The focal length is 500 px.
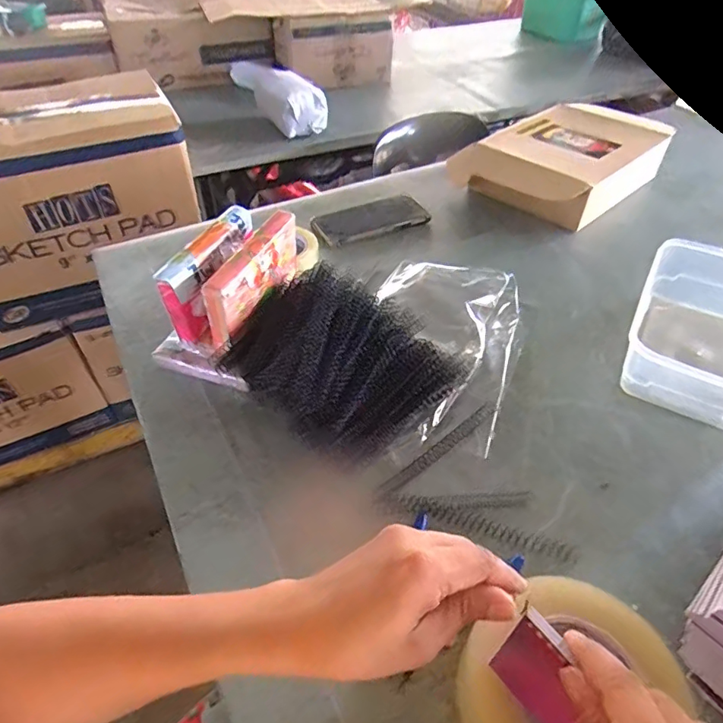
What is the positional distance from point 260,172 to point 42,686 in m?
1.32

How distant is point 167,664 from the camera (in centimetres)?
24.8

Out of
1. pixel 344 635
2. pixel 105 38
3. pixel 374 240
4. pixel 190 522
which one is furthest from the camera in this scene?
pixel 105 38

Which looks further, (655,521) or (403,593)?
(655,521)

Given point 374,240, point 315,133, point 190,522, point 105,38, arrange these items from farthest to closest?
1. point 105,38
2. point 315,133
3. point 374,240
4. point 190,522

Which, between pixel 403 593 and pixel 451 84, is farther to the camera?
pixel 451 84

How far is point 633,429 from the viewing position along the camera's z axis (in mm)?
500

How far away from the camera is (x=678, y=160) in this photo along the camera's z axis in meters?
0.97

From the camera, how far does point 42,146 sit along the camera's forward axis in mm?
968

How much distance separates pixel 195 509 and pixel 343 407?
0.16 meters

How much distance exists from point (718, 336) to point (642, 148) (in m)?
0.41

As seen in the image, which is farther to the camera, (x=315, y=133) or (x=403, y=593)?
(x=315, y=133)

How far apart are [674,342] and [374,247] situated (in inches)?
15.76

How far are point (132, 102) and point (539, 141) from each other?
0.90 meters

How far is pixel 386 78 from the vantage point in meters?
1.79

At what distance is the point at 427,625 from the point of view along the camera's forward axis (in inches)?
9.42

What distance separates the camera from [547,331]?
603mm

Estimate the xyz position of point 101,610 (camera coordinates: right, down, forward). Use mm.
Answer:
(-144, 138, 279)

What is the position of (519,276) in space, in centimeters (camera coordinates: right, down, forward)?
(21.6, -11.5, 68.7)

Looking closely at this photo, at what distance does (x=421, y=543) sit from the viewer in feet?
0.80

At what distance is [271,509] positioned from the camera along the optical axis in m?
0.44

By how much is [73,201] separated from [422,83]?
120.0cm

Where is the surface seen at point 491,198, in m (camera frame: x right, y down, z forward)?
(0.210, -0.262, 0.813)
